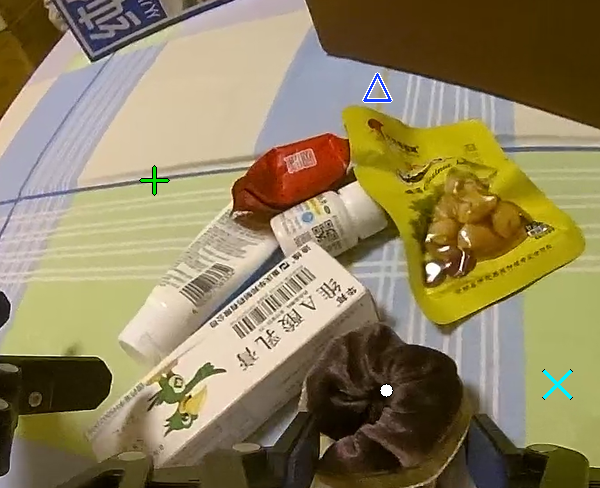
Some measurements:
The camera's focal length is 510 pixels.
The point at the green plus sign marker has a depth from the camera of 32.3 cm.
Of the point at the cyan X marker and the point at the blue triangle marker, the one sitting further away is the point at the blue triangle marker.
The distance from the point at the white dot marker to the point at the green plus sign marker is 23.3 cm.
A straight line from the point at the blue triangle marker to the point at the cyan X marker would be 20.4 cm long.
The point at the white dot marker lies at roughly 14.0 cm from the camera.
